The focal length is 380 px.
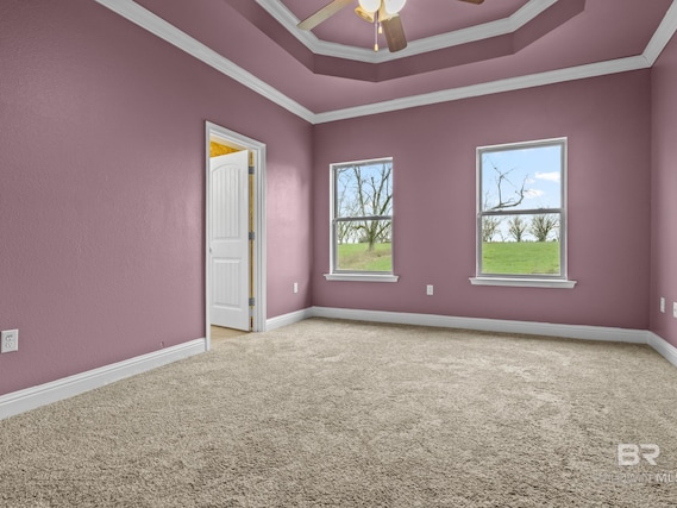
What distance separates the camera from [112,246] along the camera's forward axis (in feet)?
8.69

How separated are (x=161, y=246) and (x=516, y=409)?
2.73 metres

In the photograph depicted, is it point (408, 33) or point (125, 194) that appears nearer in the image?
point (125, 194)

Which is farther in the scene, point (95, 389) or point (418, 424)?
point (95, 389)

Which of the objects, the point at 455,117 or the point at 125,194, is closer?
the point at 125,194

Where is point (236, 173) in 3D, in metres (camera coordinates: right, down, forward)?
(-1.16, -0.92, 4.33)

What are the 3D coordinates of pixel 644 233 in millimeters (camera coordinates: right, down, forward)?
(2875, -191, 3632)

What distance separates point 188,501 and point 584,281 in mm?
3948

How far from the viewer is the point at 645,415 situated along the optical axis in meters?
2.08

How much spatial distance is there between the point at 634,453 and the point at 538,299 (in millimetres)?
2520

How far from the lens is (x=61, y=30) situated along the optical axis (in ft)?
7.66

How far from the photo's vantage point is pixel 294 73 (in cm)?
386

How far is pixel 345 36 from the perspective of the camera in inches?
146

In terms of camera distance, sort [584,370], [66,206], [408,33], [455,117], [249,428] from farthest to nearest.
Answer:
[455,117] > [408,33] > [584,370] > [66,206] > [249,428]

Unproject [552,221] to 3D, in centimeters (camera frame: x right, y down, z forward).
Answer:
(224, -34, 403)

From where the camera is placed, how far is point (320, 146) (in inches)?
201

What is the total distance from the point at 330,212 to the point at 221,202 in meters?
1.38

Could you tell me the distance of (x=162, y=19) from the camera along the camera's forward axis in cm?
291

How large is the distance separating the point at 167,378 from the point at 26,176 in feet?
5.02

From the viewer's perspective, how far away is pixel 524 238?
417cm

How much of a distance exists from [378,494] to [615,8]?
3.60m

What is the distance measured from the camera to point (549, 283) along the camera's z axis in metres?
3.97

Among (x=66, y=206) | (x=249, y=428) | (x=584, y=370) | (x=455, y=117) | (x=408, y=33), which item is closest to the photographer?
(x=249, y=428)
